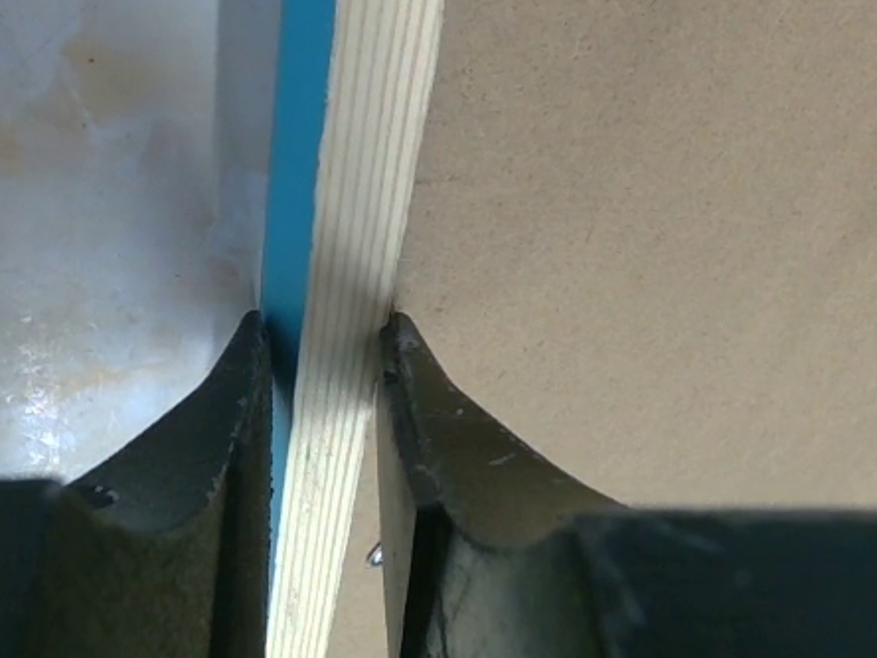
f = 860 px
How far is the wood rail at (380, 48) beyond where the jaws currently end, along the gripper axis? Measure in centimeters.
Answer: Around 1.6 cm forward.
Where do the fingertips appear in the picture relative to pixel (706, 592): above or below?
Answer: In the picture, the fingertips are above pixel (706, 592).
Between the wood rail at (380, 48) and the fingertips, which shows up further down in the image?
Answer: The fingertips are further down in the image.
